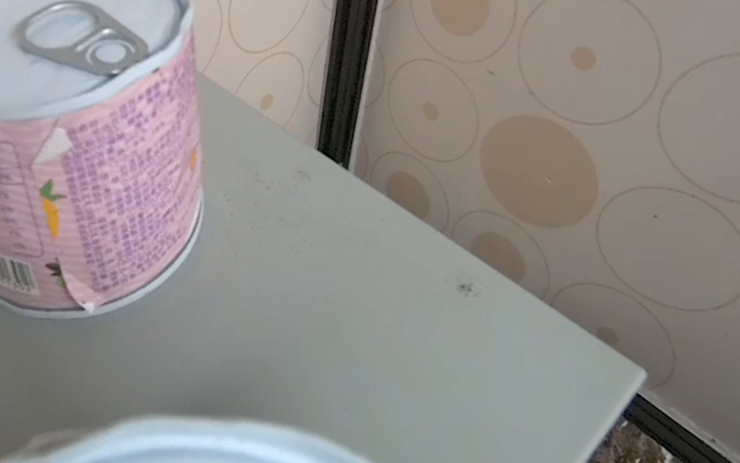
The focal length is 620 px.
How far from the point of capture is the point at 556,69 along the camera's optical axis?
1.846 ft

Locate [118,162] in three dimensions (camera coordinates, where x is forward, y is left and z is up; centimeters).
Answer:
(12.6, 5.4, 1.4)

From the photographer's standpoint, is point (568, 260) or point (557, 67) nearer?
point (557, 67)

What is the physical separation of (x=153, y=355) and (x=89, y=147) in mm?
55

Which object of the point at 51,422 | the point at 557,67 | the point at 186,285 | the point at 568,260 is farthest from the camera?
the point at 568,260

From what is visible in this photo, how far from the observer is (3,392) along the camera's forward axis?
0.438 feet

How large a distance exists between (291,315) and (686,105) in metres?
0.438

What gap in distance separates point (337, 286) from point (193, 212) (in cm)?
4.3

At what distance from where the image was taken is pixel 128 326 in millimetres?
152

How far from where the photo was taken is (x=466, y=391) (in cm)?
16.0

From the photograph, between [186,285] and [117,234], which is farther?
[186,285]

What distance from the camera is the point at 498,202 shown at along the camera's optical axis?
66.9cm

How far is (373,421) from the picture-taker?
0.491 feet

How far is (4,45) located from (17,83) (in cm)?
1.5

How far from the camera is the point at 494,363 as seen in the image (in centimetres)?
16.6

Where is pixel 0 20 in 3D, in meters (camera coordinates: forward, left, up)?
(0.127, 0.086, 0.046)

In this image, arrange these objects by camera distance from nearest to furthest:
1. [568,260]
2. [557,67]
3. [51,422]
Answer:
[51,422] < [557,67] < [568,260]

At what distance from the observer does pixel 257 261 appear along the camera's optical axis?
0.173m

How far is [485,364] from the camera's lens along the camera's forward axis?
0.544 ft

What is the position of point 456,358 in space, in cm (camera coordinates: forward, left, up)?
(16.5, -1.8, -2.8)

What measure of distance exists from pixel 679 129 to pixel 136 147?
19.07 inches

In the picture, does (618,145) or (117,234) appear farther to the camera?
(618,145)

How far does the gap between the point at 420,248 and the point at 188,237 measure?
0.212 feet
